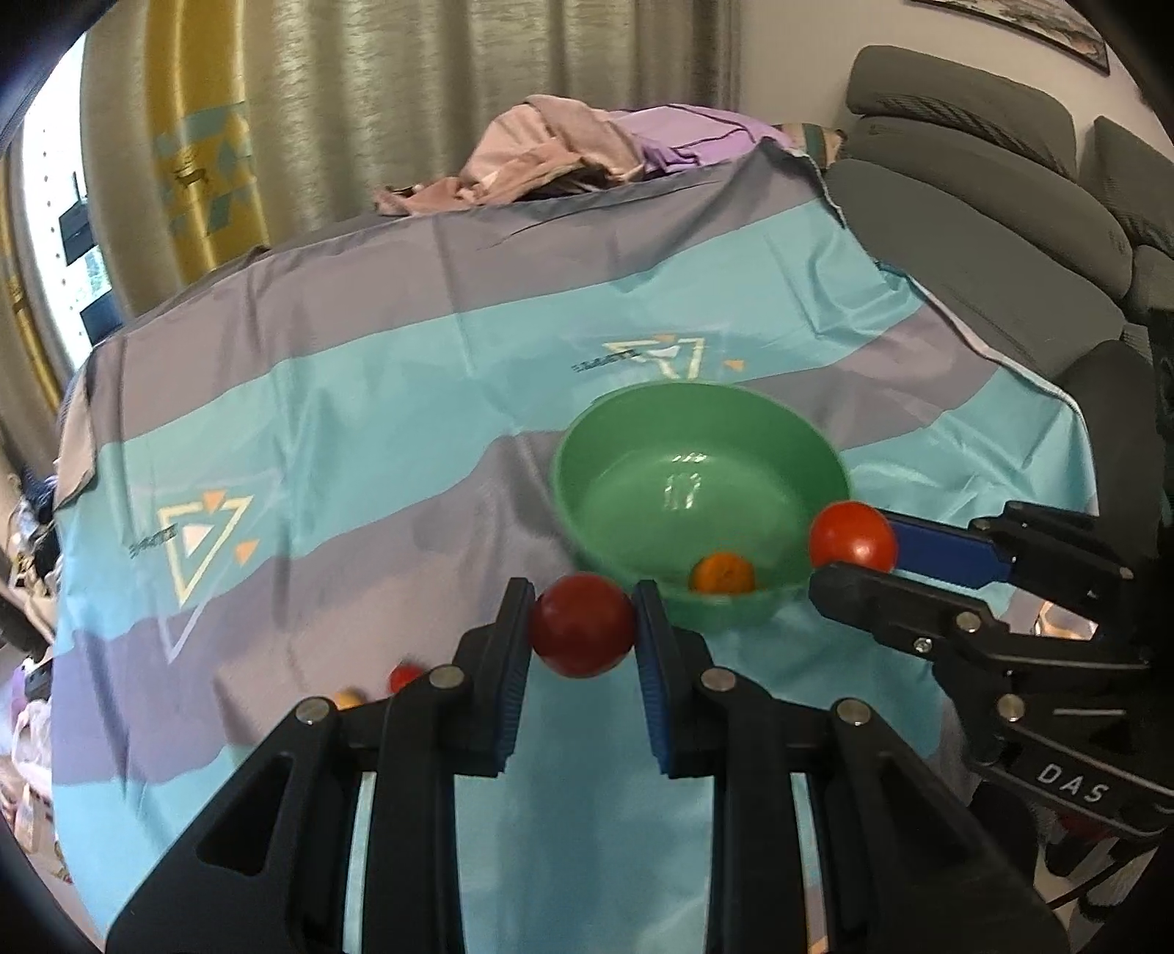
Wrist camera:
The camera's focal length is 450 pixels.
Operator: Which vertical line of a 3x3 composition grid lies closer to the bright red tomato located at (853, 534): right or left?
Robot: right
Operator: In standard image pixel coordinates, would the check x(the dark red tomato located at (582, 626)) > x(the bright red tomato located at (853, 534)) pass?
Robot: no
